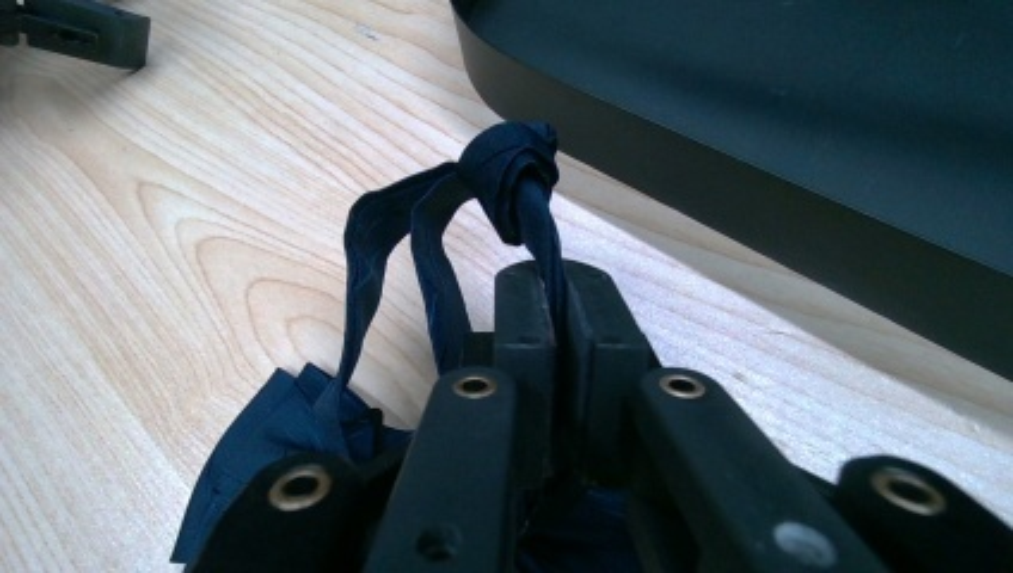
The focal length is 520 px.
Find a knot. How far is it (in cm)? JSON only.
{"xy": [507, 158], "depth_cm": 9.8}
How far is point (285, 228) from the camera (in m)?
0.17
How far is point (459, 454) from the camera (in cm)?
6.0
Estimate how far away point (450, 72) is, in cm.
19.9
